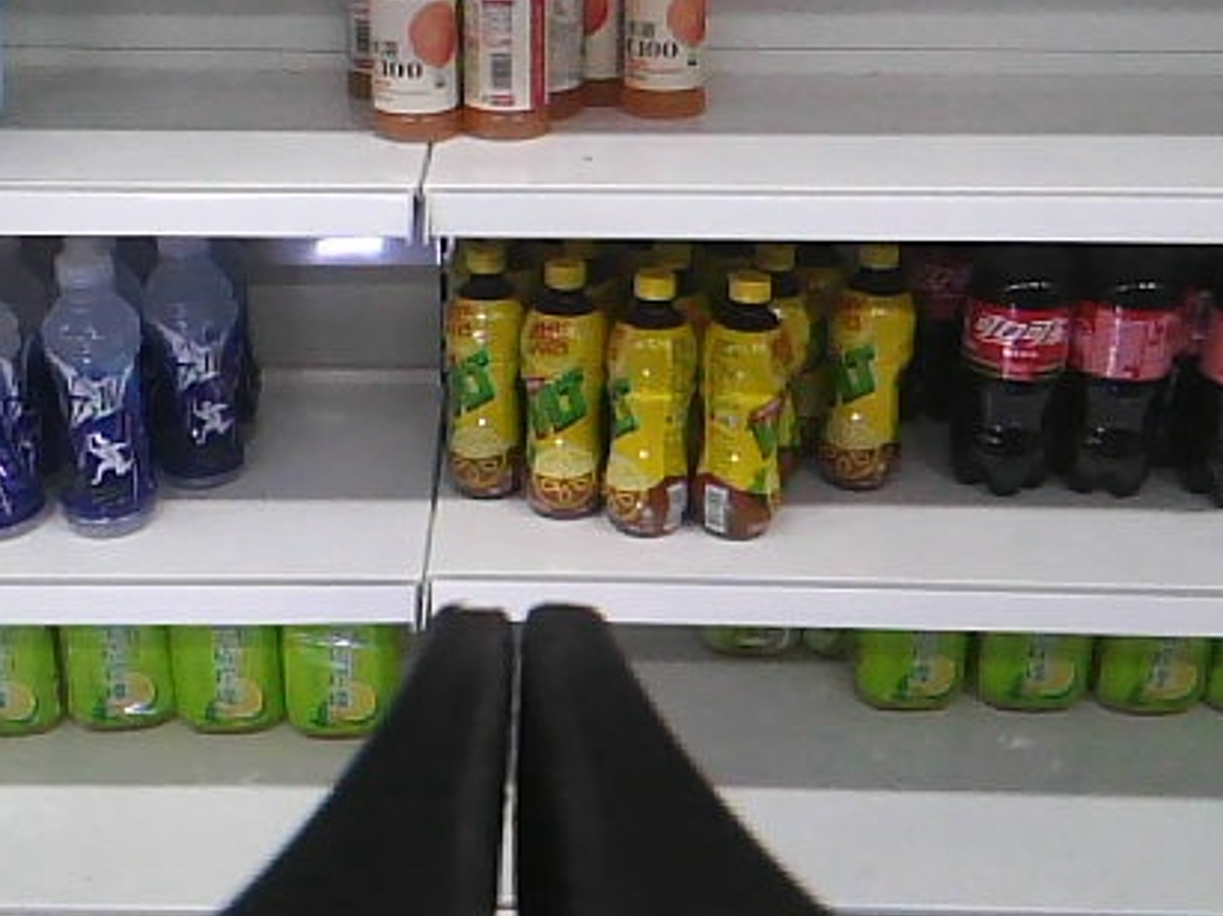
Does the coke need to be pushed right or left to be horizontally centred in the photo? left
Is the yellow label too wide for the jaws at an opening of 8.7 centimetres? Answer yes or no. no
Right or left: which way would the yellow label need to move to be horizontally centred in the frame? left
